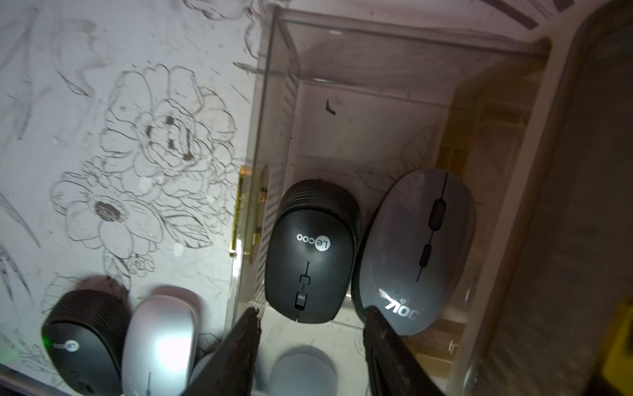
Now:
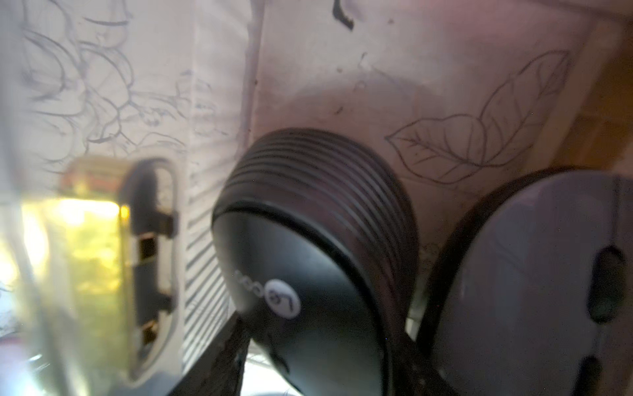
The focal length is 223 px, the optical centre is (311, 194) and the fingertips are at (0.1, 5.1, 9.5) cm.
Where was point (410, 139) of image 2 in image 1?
[367, 171]
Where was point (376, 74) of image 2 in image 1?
[346, 143]
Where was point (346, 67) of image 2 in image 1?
[331, 141]
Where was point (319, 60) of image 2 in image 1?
[319, 137]
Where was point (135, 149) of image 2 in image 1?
[231, 185]
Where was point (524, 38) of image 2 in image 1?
[414, 121]
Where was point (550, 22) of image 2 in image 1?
[426, 113]
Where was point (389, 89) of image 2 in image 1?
[353, 149]
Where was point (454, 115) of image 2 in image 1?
[387, 158]
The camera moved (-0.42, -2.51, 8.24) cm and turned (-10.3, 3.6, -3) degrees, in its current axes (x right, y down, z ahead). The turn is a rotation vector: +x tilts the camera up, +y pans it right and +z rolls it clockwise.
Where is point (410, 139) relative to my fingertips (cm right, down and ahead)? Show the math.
In image 1: (367, 171)
Lens distortion: small
Without the rotation = (367, 171) rotated by (10.3, -3.6, 3) degrees = (356, 133)
Shift in x = 356 - 410 = -54 px
Pixels from centre = 356 - 311 = 45 px
Depth = (focal length * move right - pixels from centre * move ahead) / shift = (223 * (-0.42) - 45 * 8.24) / (-54) = (-93.66 - 370.8) / (-54) = -464.46 / (-54) = 8.6 cm
Right of the camera = (x - centre x) * depth / focal length = (410 - 311) * 8.6 / 223 = 3.8 cm
Down from the camera = (y - centre y) * depth / focal length = (139 - 194) * 8.6 / 223 = -2.1 cm
Offset = (right, down, depth) - fingertips = (3.8, -2.1, 8.6) - (0.1, 5.1, 9.5) = (3.7, -7.2, -0.9) cm
Would the fingertips close on that exact spot? no
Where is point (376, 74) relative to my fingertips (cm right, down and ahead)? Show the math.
In image 1: (346, 143)
Lens distortion: small
Without the rotation = (346, 143) rotated by (10.3, -3.6, 3) degrees = (337, 101)
Shift in x = 337 - 376 = -39 px
Pixels from centre = 337 - 311 = 26 px
Depth = (focal length * move right - pixels from centre * move ahead) / shift = (223 * (-0.42) - 26 * 8.24) / (-39) = (-93.66 - 214.24) / (-39) = -307.9 / (-39) = 7.9 cm
Right of the camera ~ 2.3 cm
Down from the camera ~ -4.0 cm
Offset = (right, down, depth) - fingertips = (2.3, -4.0, 7.9) - (0.1, 5.1, 9.5) = (2.2, -9.1, -1.6) cm
Would the fingertips close on that exact spot? no
